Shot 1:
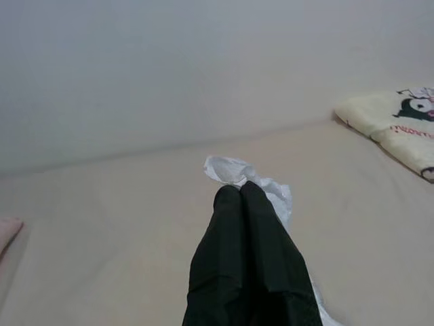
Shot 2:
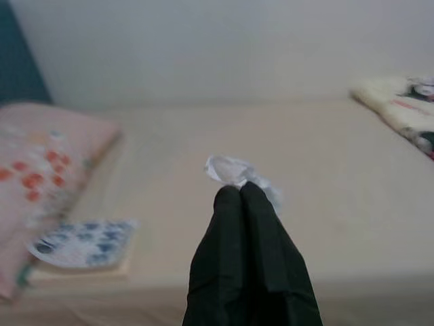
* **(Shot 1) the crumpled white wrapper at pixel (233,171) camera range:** 11.6 cm.
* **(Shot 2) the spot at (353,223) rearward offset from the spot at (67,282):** 8.0 cm.
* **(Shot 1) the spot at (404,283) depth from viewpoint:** 45.9 cm.
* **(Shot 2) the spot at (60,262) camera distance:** 52.3 cm.
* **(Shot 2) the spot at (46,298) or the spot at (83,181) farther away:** The spot at (83,181).
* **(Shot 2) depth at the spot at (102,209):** 68.1 cm.
